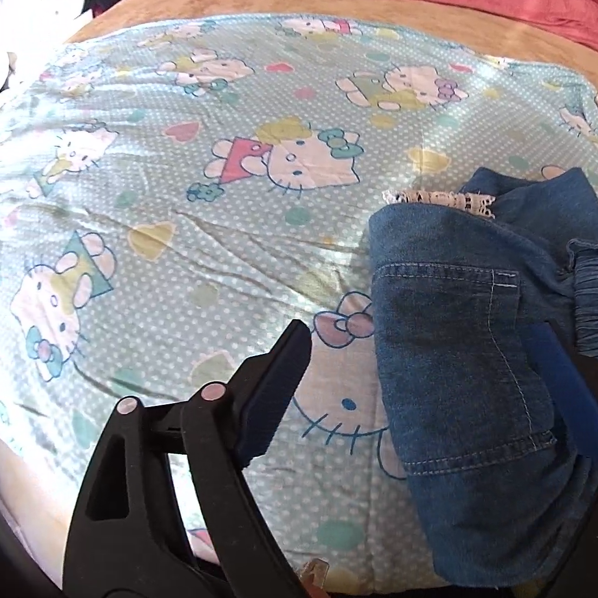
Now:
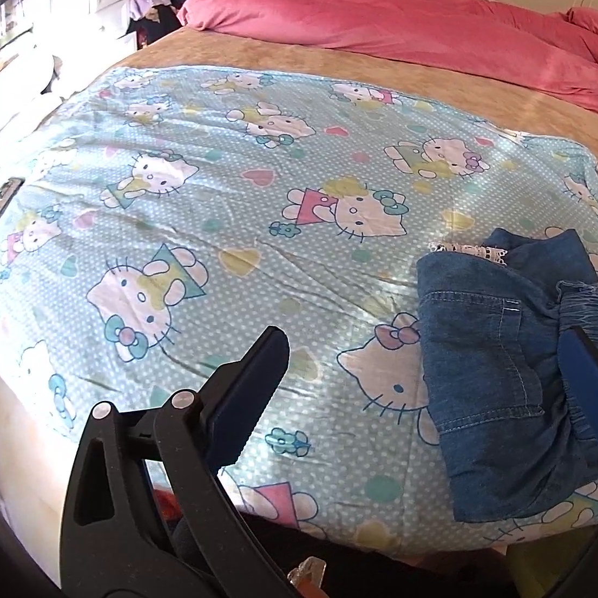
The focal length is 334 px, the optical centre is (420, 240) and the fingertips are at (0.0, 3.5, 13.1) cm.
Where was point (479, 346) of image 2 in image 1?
[460, 343]
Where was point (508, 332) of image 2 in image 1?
[502, 319]
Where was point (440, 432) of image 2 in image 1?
[407, 471]
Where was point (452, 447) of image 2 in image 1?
[424, 495]
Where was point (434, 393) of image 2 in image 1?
[395, 420]
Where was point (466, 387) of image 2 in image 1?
[441, 412]
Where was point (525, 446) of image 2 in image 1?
[529, 490]
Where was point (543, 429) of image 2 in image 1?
[555, 465]
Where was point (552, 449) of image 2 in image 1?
[566, 491]
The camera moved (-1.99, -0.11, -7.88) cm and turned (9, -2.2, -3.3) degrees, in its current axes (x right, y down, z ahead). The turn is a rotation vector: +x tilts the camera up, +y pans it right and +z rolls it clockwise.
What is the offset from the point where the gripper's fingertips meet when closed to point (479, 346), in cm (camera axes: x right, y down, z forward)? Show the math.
In image 1: (460, 343)
Lens distortion: small
With the camera's turn undone = (460, 343) rotated by (-9, 2.2, 3.3) degrees = (468, 407)
Shift in y = 407 - 346 = 61 px
Pixels from centre = 407 - 240 = 167 px
Depth = (focal length * move down - pixels from centre * move ahead) / shift = (334 * (-0.11) - 167 * (-7.88)) / 61 = (-36.74 - (-1315.96)) / 61 = 1279.22 / 61 = 21.0 cm
Right of the camera: about 3.9 cm
Down from the camera: about 7.0 cm
Offset = (right, down, depth) - fingertips = (3.9, 7.0, 21.0) - (0.0, 3.5, 13.1) = (3.9, 3.5, 7.9) cm
Between the fingers? no
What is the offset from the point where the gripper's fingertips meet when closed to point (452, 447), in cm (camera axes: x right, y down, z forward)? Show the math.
In image 1: (424, 495)
Lens distortion: too large to triangulate
Depth by eye: about 16.9 cm
Right of the camera: about 1.8 cm
Down from the camera: about 12.2 cm
Offset = (right, down, depth) - fingertips = (1.8, 12.2, 16.9) - (0.0, 3.5, 13.1) = (1.8, 8.7, 3.8) cm
Between the fingers? no
